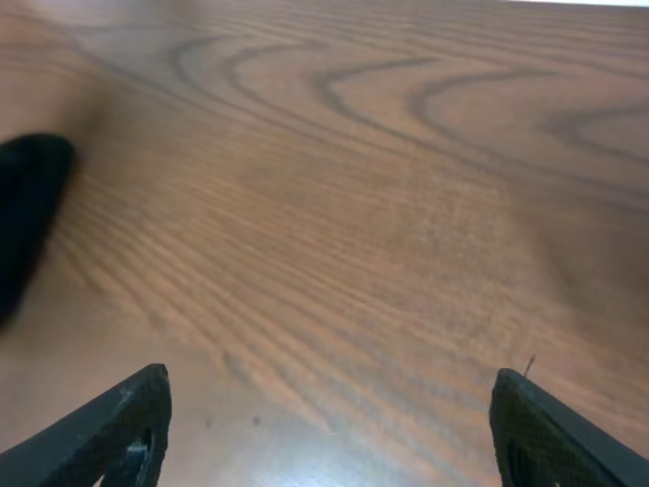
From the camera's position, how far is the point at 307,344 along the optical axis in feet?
0.994

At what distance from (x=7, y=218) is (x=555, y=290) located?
490 mm

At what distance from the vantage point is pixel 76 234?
43.1 centimetres

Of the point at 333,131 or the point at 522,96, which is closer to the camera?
the point at 522,96

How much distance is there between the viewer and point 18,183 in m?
0.450

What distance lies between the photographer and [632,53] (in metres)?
0.290

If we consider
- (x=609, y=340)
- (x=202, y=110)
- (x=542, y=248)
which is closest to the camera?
(x=609, y=340)

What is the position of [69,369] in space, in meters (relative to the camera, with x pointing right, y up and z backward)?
(-0.216, -0.107, -0.373)

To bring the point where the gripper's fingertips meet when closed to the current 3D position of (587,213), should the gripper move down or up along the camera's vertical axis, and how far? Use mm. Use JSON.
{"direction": "up", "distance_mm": 53}

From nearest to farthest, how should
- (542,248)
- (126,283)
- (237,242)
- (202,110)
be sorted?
(542,248) < (237,242) < (126,283) < (202,110)

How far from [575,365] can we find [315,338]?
158mm

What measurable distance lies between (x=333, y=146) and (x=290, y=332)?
151 mm

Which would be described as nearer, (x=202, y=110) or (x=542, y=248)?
(x=542, y=248)

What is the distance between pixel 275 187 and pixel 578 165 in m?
0.220

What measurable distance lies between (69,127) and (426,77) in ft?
1.323

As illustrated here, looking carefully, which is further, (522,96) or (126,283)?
(126,283)

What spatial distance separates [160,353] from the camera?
1.132 ft

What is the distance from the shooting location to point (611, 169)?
0.882ft

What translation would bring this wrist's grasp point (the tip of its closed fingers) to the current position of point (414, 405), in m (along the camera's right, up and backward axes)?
(0.053, -0.063, -0.169)

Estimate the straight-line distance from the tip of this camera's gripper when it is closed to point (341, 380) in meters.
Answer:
0.198

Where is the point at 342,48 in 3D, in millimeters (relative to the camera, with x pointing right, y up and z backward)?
(16, 174, -389)

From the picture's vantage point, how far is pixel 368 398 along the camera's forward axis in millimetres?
275

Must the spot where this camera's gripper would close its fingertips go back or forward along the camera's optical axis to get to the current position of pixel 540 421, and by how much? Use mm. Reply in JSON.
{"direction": "back", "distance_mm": 22}

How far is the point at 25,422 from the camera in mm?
371

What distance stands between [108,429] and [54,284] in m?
0.411

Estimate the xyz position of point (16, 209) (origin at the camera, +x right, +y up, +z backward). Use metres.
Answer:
(-0.310, 0.035, -0.443)

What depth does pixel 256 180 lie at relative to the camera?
14.62 inches
